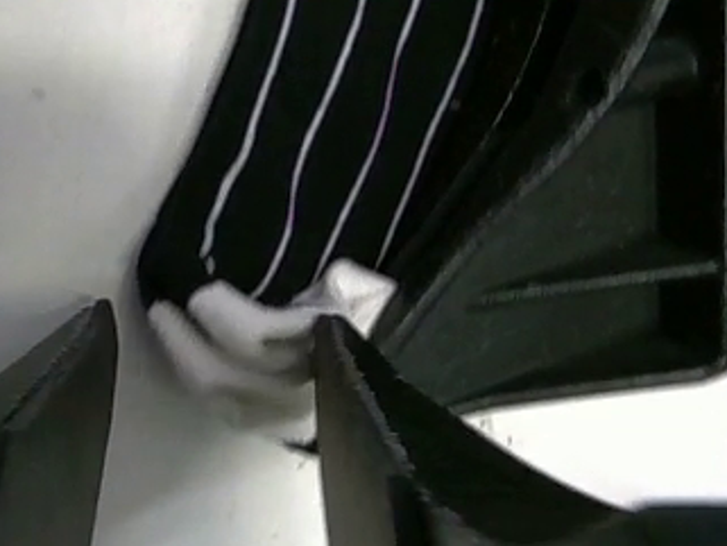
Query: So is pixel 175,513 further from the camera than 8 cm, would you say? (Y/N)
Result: Y
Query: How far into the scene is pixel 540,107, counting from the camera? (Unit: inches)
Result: ~6.8 in
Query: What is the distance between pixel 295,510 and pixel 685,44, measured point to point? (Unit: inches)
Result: ~4.8 in
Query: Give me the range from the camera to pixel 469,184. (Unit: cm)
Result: ~18.0 cm
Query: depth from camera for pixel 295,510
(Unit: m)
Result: ~0.196 m
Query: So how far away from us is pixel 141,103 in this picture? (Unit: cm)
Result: ~14.8 cm
